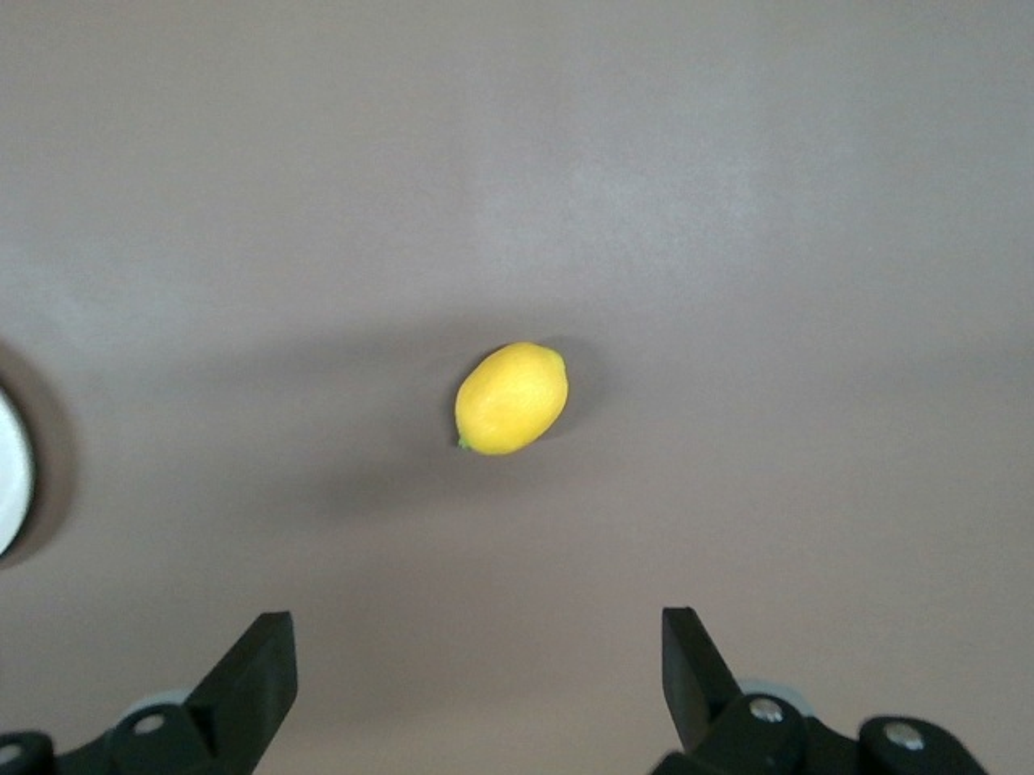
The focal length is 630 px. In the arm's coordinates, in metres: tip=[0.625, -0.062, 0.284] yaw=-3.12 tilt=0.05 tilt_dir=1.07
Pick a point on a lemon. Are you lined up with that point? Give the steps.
Lemon: pixel (511, 396)
Going straight down, the gripper lands at: (510, 426)
Gap right in the picture ~ 0.000 m
Gap up in the picture ~ 0.019 m
Picture right, in the arm's axes = (cos(yaw), sin(yaw)) = (cos(-3.12), sin(-3.12)) = (-1.000, -0.022)
Picture up, in the arm's axes = (-sin(yaw), cos(yaw)) = (0.022, -1.000)
Move = gap right * picture right + gap up * picture up = 0.000 * (-1.000, -0.022) + 0.019 * (0.022, -1.000) = (0.000, -0.019) m
New position = tip + move = (0.625, -0.062) + (0.000, -0.019) = (0.625, -0.081) m
Distance to move = sqrt(0.000**2 + (-0.019)**2) = 0.019 m
Lined up (within 0.02 m)? 0.019 < 0.02, so yes
